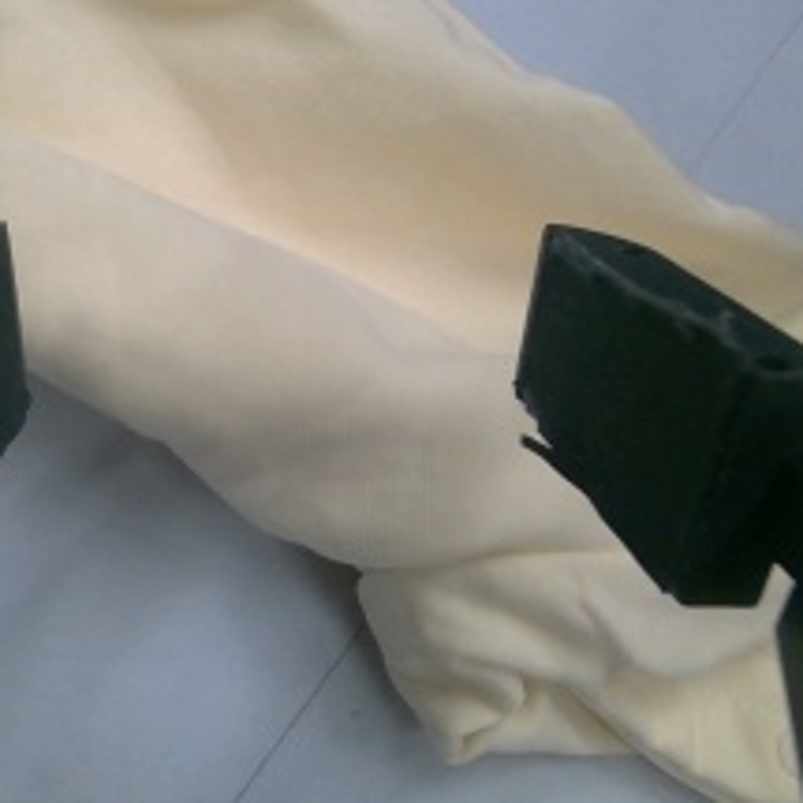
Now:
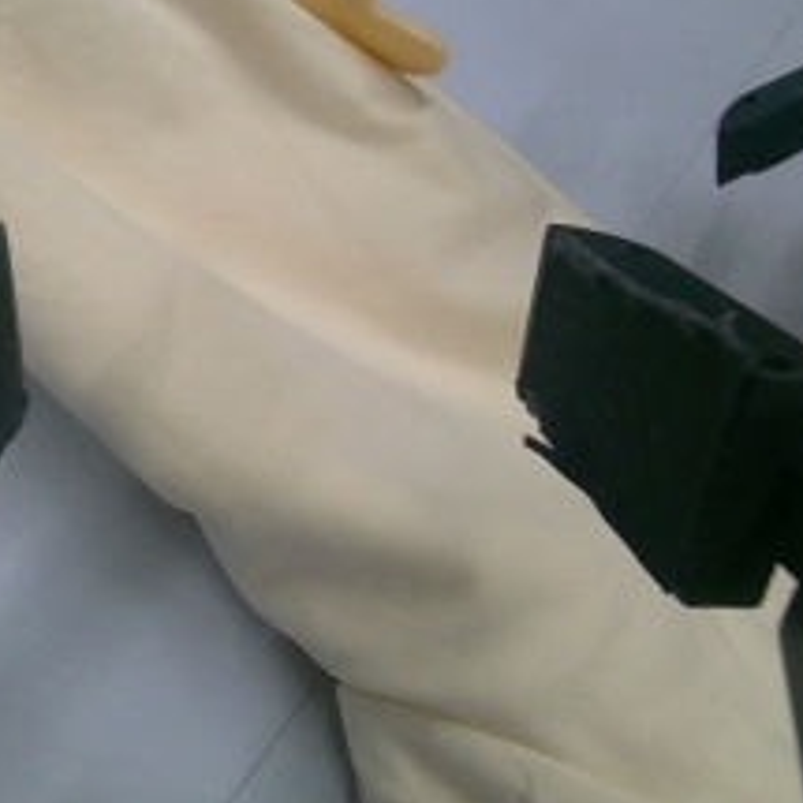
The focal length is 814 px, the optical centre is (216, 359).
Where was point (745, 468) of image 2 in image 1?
on the gripper
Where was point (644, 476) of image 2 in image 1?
on the gripper
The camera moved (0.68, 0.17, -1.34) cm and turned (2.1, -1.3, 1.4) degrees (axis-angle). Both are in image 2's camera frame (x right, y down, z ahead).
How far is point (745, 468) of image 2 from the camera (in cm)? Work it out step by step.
Match in image 1: it moves with the camera, so can't triangulate
Depth by eye: about 7.8 cm
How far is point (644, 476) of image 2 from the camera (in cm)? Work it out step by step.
Match in image 1: it moves with the camera, so can't triangulate
Depth by eye: about 8.9 cm
